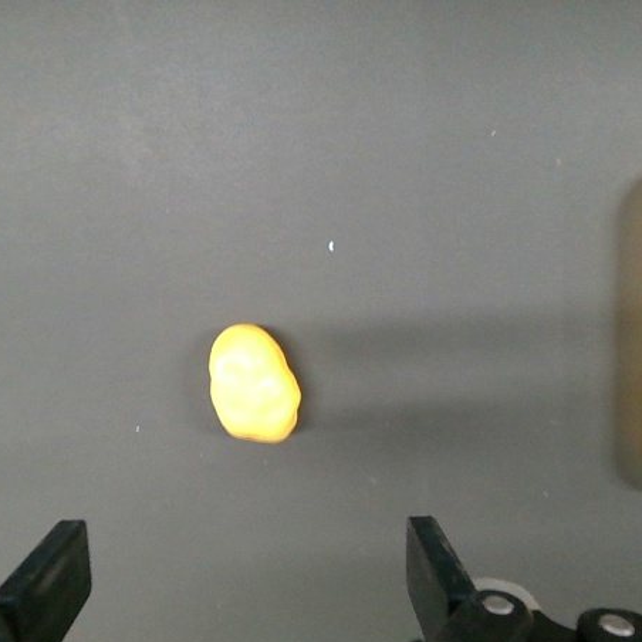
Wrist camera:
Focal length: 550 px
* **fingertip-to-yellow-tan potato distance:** 244 mm
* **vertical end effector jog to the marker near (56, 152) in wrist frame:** No marker in view
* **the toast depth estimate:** No toast visible
